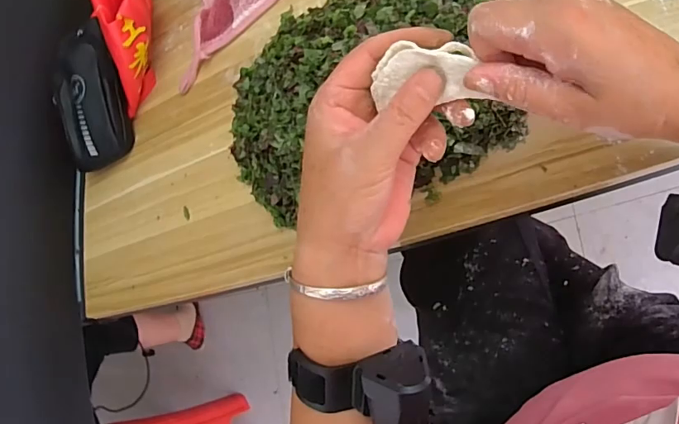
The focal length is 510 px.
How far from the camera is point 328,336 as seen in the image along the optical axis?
29.7 cm

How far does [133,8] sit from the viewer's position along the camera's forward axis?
1.514 ft

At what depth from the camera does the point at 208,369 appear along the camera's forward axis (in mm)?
1384

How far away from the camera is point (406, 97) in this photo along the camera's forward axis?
0.808ft

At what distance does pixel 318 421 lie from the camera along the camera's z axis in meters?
0.306

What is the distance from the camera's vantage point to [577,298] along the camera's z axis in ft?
1.535

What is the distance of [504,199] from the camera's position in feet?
1.104

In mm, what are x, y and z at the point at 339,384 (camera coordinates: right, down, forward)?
(-3, 103, 295)

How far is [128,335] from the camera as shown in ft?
3.736

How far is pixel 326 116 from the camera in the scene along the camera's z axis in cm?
27.2

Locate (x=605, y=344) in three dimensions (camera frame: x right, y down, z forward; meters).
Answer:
(0.247, 0.132, 0.427)

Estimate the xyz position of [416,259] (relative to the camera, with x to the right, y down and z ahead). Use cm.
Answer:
(7.9, 5.0, 52.6)
